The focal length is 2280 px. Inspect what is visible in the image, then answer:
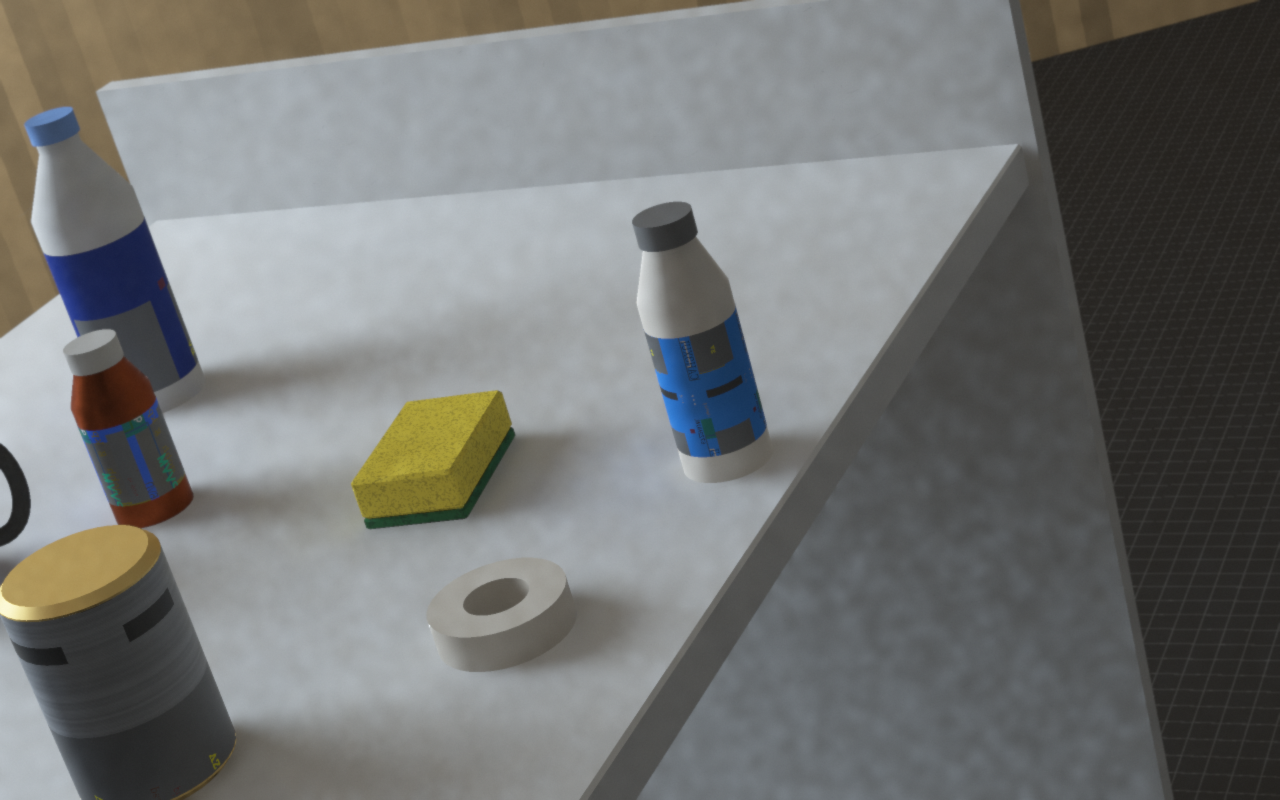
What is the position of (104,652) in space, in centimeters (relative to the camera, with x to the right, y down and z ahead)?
(-22.7, 10.7, 96.7)

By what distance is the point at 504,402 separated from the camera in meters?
1.25

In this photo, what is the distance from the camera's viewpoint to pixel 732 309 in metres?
1.12

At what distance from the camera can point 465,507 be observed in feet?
3.87

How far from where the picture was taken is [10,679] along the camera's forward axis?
115.2 centimetres

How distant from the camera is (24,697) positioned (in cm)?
113.1

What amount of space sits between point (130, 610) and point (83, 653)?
2.6cm

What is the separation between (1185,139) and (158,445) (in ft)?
8.05

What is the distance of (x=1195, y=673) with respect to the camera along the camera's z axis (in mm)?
2210

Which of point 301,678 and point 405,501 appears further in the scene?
point 405,501

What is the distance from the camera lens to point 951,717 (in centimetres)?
170.8

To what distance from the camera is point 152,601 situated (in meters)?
0.98

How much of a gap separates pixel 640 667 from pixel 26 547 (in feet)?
1.48

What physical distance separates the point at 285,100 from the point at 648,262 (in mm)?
642

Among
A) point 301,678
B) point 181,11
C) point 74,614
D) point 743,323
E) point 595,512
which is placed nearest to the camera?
point 74,614

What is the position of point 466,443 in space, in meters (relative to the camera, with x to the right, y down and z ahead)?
(-0.091, 0.023, 1.194)

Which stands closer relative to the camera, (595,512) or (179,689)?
(179,689)
